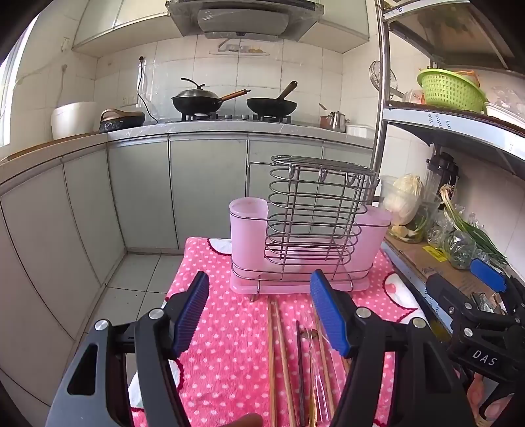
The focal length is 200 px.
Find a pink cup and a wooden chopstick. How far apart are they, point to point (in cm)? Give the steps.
Pink cup: pixel (248, 212), depth ~ 29.4 cm
Wooden chopstick: pixel (279, 326), depth ~ 29.3 cm
Offset across the image ~ 18.7 cm
Depth offset = 29.4 - 29.3 = 0.1 cm
Distance = sqrt(offset across the image**2 + depth offset**2) = sqrt(18.7**2 + 0.1**2) = 18.7 cm
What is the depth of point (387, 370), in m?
0.204
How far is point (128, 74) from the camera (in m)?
1.020
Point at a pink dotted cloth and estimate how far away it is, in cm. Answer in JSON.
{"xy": [226, 383], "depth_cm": 20.4}
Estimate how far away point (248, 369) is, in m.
0.227
